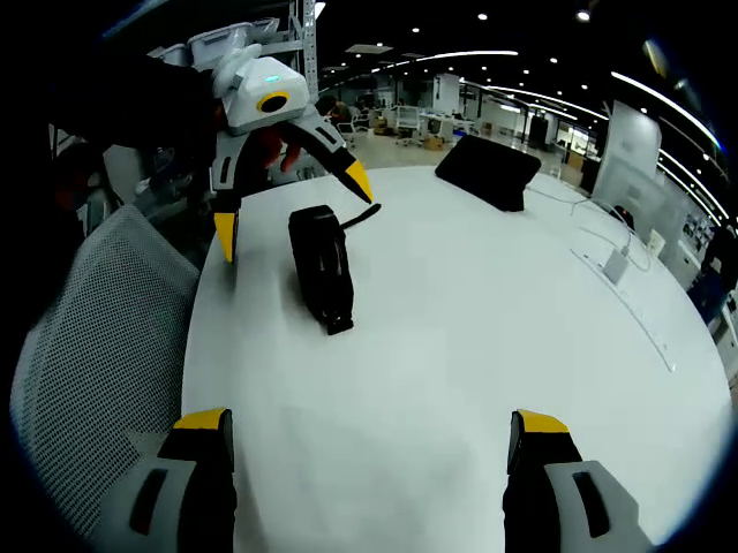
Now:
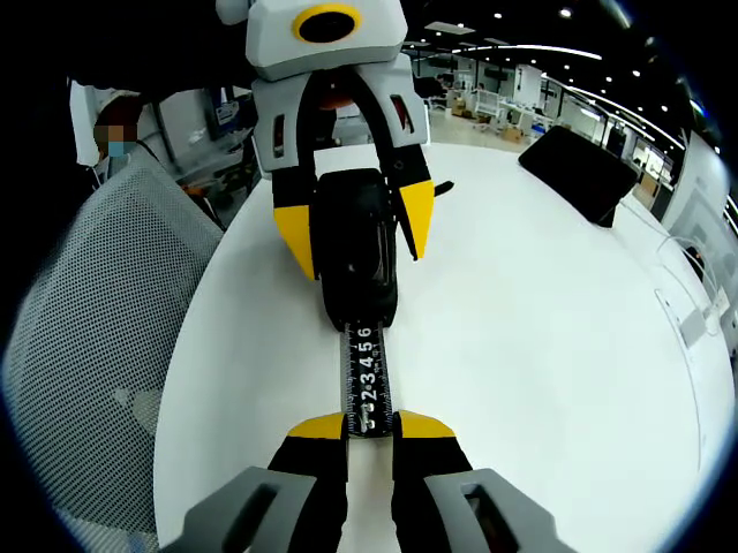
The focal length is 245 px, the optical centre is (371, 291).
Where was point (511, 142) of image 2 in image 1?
[434, 151]
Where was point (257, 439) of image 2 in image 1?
[276, 410]
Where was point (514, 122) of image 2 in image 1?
[435, 131]
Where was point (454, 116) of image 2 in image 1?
[377, 135]
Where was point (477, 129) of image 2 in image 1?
[400, 144]
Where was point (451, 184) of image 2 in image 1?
[378, 206]
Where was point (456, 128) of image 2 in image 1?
[379, 147]
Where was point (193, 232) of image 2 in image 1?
[175, 272]
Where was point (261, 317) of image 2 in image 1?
[255, 325]
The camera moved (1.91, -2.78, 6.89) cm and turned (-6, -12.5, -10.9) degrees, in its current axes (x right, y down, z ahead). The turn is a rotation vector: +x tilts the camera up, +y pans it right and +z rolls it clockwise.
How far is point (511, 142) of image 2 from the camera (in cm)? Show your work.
Match in image 1: (434, 151)
Lens distortion: too large to triangulate
Depth by eye ≈ 267.0 cm
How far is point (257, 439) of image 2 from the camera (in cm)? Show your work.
Match in image 1: (276, 410)
Lens distortion: too large to triangulate
Depth by eye ≈ 11.7 cm
